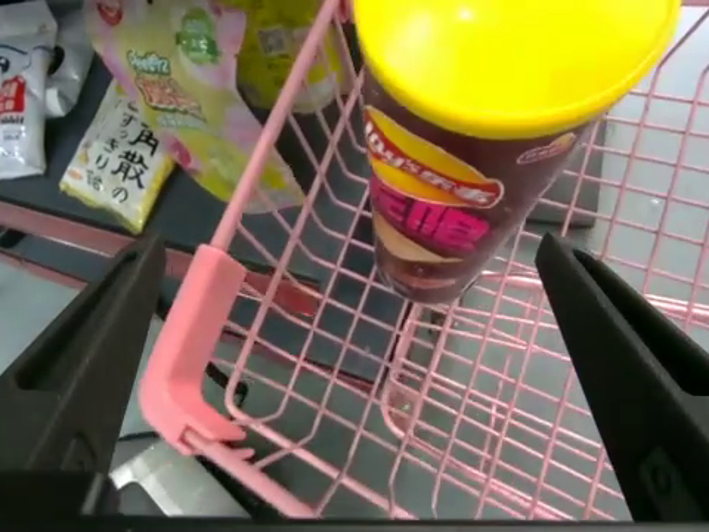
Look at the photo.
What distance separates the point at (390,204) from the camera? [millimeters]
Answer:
about 181 mm
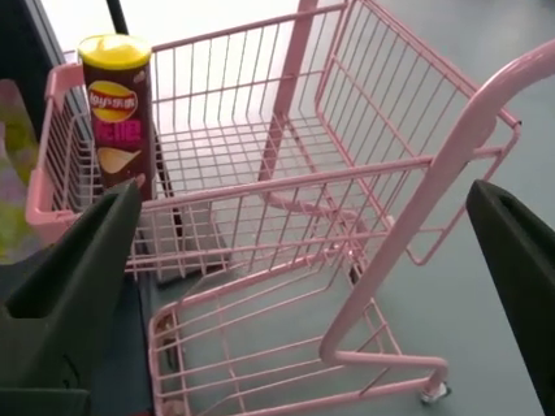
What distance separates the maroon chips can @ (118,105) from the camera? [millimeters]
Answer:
about 434 mm
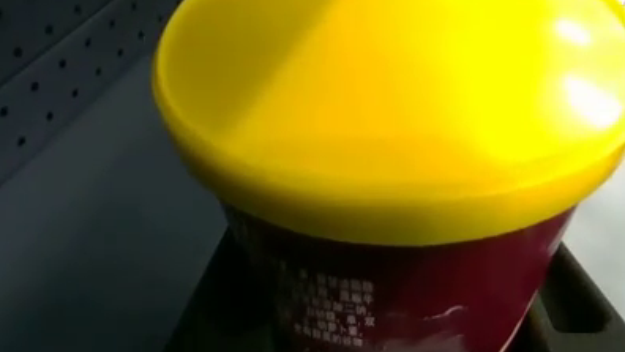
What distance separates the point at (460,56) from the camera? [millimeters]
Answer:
about 60 mm
